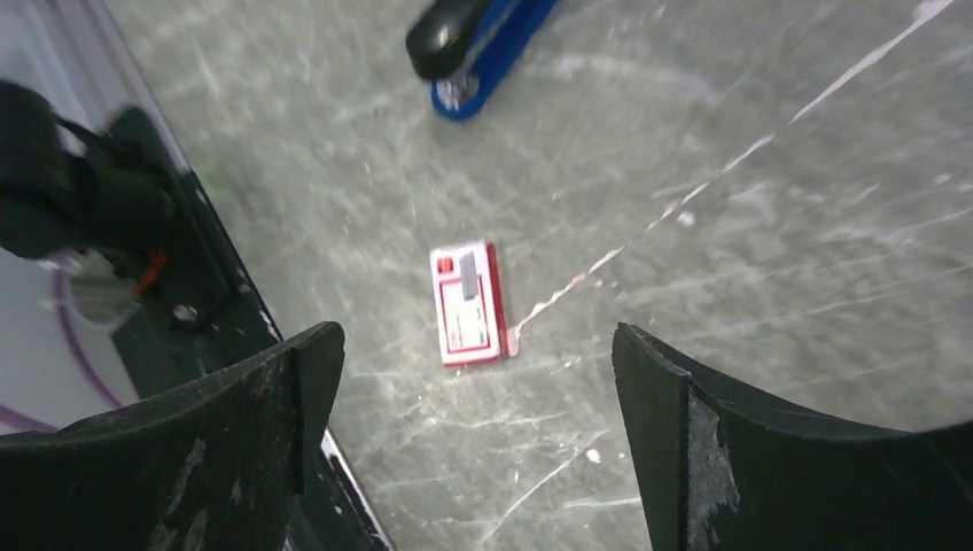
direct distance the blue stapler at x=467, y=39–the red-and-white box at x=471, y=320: 15.8 centimeters
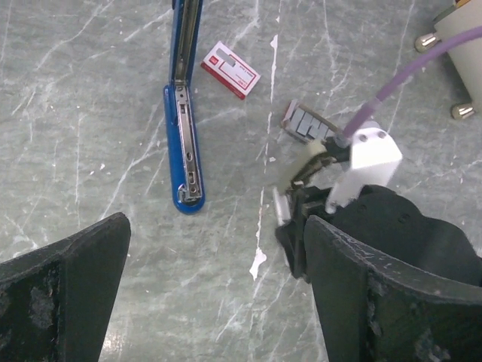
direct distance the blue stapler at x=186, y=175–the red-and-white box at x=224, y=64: 14.9 centimeters
